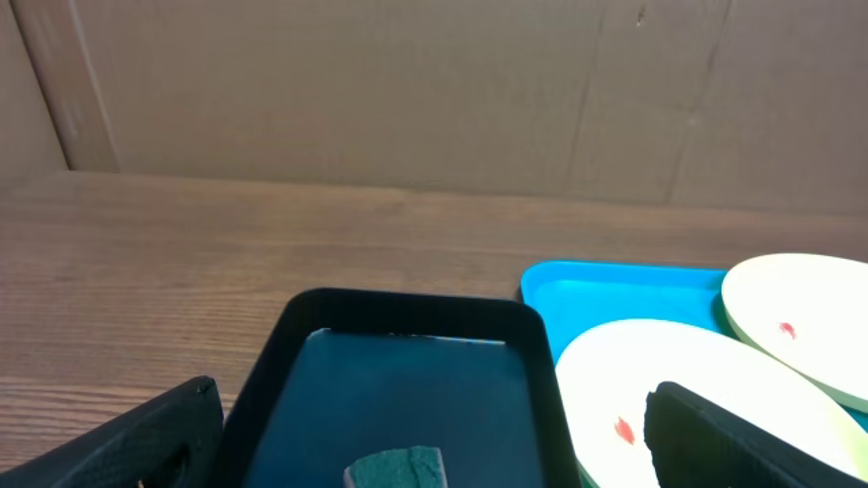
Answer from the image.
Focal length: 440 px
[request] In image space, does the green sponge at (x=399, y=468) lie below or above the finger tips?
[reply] below
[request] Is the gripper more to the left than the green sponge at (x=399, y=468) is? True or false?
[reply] false
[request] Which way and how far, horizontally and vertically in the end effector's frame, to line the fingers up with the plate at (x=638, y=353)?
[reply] right 152 mm, then down 144 mm
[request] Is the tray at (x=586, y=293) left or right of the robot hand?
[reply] right
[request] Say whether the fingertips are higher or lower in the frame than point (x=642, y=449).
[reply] higher
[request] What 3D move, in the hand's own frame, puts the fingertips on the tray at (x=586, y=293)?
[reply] right 142 mm, then down 151 mm, then forward 282 mm
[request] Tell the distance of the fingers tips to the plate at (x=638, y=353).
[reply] approx. 282 mm
